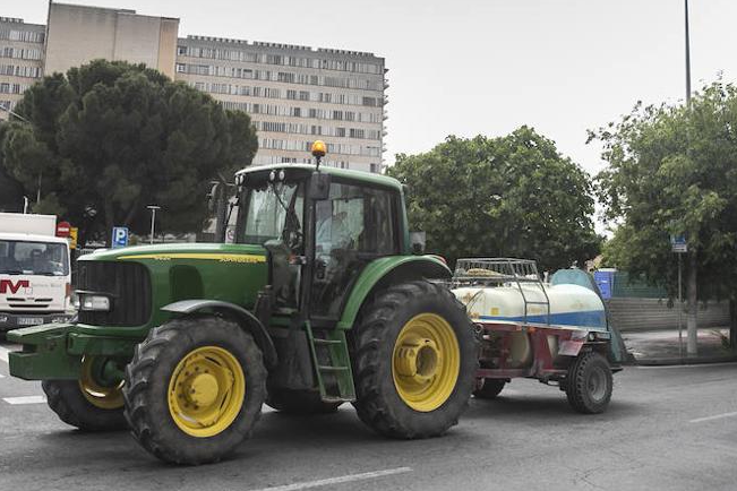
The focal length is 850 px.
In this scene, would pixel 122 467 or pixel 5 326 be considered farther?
pixel 5 326

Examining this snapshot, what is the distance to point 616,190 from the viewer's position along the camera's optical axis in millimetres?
23268

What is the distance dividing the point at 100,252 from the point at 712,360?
705 inches

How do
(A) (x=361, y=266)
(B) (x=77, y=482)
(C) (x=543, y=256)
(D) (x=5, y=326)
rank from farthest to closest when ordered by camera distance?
(C) (x=543, y=256) > (D) (x=5, y=326) > (A) (x=361, y=266) > (B) (x=77, y=482)

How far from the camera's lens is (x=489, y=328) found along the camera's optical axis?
11.0 meters

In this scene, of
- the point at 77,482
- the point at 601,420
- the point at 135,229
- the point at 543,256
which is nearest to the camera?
the point at 77,482

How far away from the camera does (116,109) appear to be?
4372cm

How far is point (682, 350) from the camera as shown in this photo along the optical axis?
22.9 metres

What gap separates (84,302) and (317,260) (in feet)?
7.05

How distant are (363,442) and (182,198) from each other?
128ft

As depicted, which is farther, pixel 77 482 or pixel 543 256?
pixel 543 256

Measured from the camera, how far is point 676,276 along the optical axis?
23.2 meters

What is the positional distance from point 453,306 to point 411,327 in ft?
1.78

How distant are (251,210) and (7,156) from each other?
39.6 m

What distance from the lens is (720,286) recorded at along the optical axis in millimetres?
23280

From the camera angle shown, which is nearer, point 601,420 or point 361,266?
point 361,266

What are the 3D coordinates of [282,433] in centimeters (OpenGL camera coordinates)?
(-86, -184, -875)

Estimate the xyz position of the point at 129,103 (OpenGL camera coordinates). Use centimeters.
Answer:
(-1271, 755, -4450)

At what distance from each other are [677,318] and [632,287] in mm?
2486

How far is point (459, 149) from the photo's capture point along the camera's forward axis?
3951cm

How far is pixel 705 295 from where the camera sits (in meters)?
25.4

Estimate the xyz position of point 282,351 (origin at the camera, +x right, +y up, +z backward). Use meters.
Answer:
(-0.80, -0.96, -8.04)

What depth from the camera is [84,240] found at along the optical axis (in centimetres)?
4818
